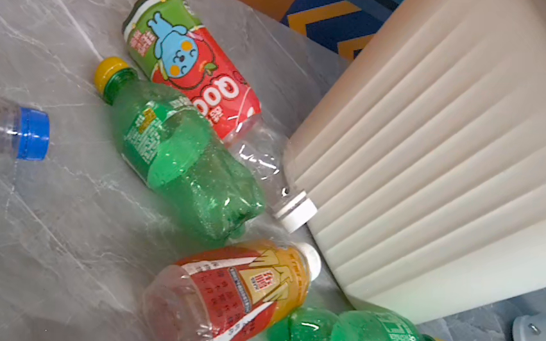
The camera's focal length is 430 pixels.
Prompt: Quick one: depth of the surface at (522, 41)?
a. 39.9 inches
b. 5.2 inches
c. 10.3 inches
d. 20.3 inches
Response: c. 10.3 inches

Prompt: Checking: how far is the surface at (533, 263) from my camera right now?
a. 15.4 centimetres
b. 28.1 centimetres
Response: b. 28.1 centimetres

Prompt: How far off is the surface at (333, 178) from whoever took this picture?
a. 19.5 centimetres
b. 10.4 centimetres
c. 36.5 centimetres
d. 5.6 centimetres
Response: c. 36.5 centimetres

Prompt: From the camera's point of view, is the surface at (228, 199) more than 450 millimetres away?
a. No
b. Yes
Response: a. No

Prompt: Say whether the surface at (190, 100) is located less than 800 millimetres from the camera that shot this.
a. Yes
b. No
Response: a. Yes

